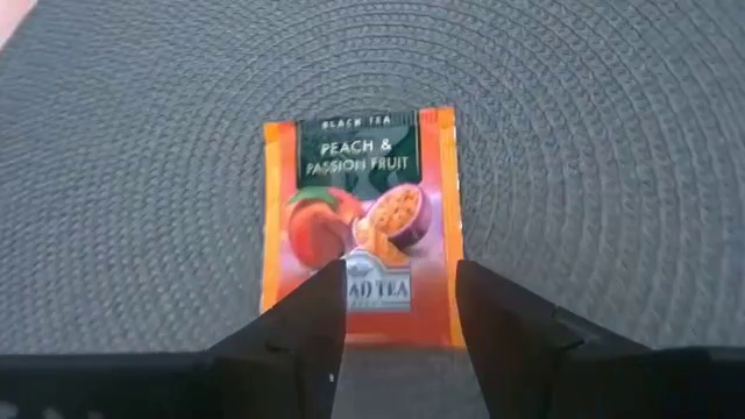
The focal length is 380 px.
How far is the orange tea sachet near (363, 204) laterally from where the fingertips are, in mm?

Left 12 mm.

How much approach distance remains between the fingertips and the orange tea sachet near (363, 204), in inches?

0.8 in.

